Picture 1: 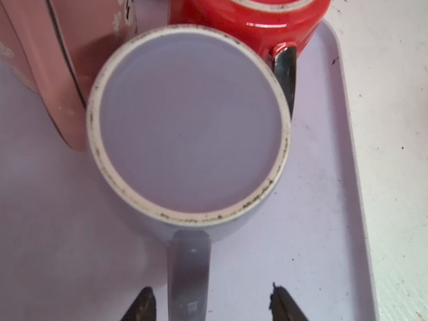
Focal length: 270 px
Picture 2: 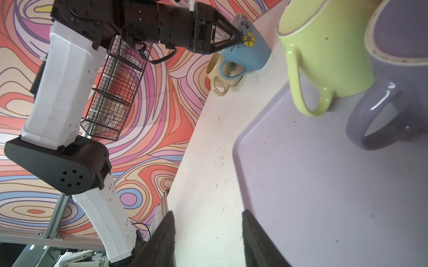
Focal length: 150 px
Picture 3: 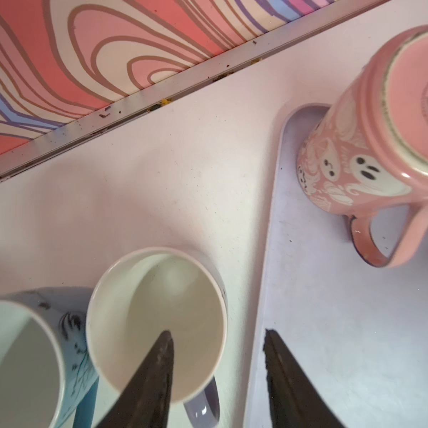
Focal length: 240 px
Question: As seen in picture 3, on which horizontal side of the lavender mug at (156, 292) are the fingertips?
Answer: right

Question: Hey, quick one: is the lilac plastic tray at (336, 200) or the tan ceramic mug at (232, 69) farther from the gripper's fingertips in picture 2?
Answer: the tan ceramic mug

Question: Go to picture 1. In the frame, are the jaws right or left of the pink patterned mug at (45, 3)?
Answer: right

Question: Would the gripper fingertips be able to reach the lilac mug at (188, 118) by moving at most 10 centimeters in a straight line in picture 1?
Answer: yes

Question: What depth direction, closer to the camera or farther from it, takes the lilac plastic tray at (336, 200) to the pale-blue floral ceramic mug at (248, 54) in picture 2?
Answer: farther

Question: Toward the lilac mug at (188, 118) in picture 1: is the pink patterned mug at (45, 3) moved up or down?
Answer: down

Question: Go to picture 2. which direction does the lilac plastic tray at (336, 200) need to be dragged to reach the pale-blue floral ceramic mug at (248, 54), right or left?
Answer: left

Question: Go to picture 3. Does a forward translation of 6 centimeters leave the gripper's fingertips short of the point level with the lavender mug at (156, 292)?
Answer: yes

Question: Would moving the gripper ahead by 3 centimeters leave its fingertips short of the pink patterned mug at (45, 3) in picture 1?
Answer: yes

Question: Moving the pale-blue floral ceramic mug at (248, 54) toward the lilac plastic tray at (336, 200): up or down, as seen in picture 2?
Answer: down

